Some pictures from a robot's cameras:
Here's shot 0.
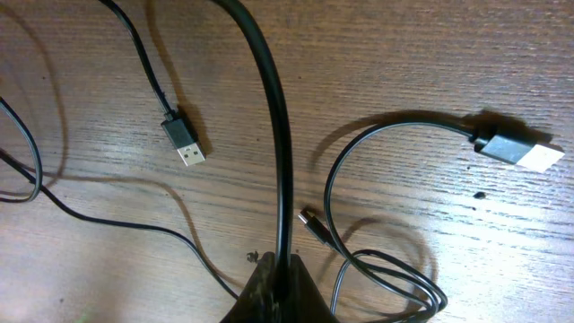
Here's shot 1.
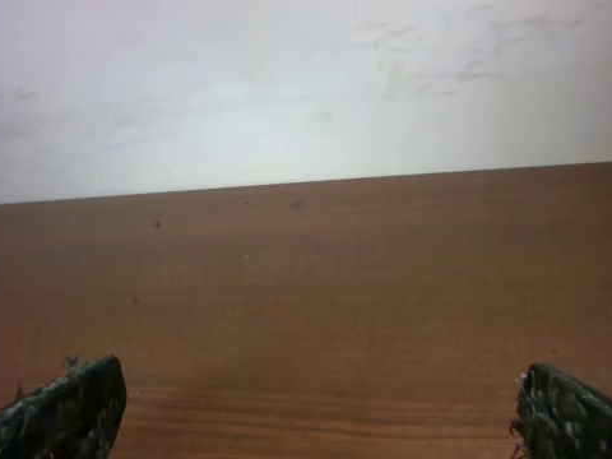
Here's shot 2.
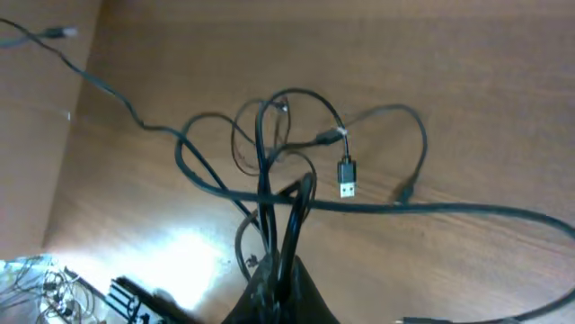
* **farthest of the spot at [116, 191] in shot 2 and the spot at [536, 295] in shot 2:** the spot at [116, 191] in shot 2
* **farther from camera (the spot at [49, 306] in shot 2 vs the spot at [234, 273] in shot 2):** the spot at [49, 306] in shot 2
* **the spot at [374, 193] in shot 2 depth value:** 41.9cm
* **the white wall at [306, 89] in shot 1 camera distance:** 57.1cm
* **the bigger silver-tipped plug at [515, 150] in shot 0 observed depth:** 12.3cm
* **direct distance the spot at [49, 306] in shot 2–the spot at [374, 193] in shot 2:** 257.7cm
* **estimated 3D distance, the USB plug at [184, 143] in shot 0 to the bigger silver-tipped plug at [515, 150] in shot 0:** 16.0cm
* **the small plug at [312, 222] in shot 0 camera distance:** 17.5cm
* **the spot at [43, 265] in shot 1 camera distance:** 52.6cm
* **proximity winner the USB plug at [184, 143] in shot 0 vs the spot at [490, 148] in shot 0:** the spot at [490, 148] in shot 0
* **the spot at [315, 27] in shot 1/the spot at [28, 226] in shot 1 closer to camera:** the spot at [315, 27] in shot 1
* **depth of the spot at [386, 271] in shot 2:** 40.0cm
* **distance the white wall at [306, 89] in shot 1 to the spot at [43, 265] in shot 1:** 40.5cm
